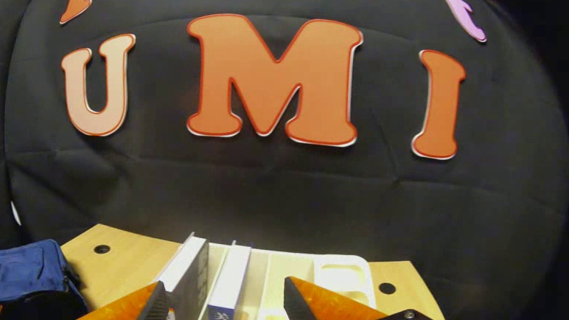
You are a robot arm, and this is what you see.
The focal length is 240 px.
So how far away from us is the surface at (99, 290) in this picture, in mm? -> The surface at (99, 290) sits about 338 millimetres away.
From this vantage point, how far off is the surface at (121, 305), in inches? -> That's 3.1 inches.
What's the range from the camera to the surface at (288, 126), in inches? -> The depth is 18.2 inches.
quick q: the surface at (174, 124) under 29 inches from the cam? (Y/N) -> Y.
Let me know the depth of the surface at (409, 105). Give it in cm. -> That's 45.3 centimetres.
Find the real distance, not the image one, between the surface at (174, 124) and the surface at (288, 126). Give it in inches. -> Around 9.6 inches, point to point.
